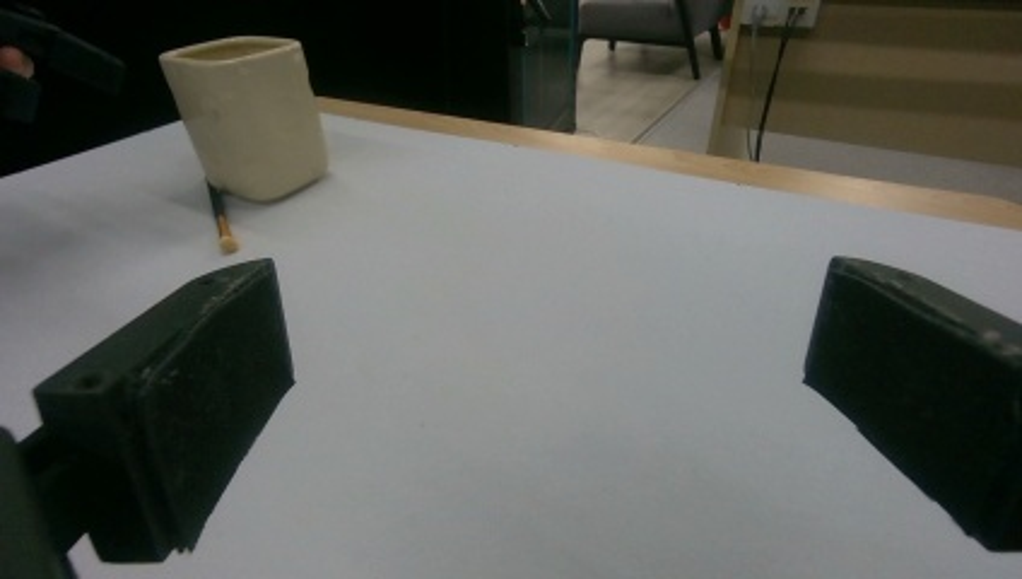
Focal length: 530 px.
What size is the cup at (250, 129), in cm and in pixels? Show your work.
Physical size ≈ 13.4 cm
Edges: (226, 39), (269, 200)
Size in pixels = sqrt((269 - 226)^2 + (200 - 39)^2) = 167 px
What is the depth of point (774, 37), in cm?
133.2
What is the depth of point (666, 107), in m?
2.752
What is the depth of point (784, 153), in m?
1.487
